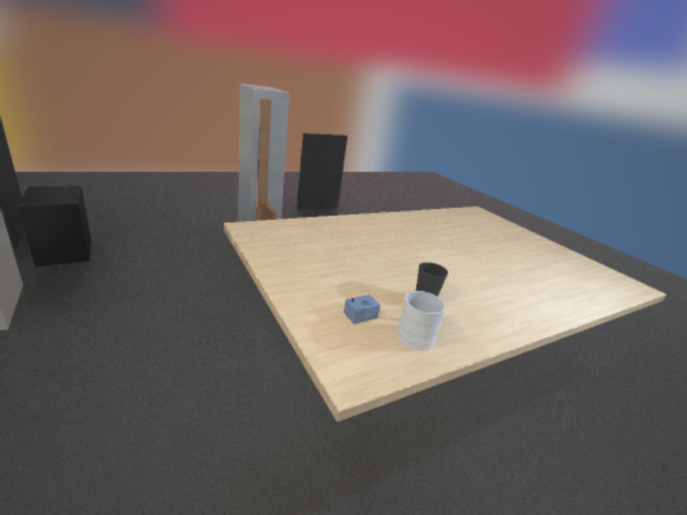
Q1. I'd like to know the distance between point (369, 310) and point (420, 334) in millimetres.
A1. 143

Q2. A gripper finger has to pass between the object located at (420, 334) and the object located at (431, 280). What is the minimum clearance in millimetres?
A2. 52

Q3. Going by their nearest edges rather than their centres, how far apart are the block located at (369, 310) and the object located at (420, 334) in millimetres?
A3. 61

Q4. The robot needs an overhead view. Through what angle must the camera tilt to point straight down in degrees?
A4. 63

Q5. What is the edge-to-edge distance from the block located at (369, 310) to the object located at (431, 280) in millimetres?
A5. 135

